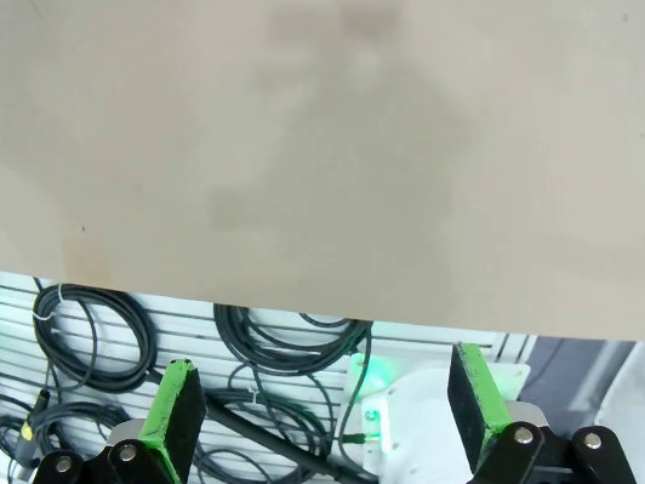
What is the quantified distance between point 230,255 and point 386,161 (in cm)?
12.8

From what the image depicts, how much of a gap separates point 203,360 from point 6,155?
0.355m

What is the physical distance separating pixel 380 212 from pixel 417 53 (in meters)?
0.109

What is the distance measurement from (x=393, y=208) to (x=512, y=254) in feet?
0.324

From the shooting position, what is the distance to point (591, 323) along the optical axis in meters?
0.332

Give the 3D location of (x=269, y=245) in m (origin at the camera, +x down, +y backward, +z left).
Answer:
(0.002, -0.309, 0.037)

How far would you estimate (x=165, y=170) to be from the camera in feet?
0.940

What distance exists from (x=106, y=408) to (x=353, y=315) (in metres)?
0.461

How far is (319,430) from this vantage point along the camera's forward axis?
57.9cm

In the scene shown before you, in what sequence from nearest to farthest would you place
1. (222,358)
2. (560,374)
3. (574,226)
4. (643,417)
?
(574,226), (222,358), (643,417), (560,374)

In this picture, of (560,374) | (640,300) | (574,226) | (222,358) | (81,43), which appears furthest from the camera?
(560,374)

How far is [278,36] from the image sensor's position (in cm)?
25.0

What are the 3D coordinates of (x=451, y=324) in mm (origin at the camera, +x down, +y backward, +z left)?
(65, -334, -102)

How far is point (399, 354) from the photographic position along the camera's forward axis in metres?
0.518

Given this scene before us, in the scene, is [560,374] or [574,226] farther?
[560,374]

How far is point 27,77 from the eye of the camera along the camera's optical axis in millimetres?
255

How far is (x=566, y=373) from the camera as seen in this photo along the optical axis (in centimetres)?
149.3

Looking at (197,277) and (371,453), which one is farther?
(371,453)

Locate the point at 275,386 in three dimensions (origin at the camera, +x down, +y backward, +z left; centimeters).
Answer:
(18.7, -54.8, 6.1)

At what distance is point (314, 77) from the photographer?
260mm

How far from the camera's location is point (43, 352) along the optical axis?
54.3 cm

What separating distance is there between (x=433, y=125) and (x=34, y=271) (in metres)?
0.338

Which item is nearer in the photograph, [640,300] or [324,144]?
[324,144]
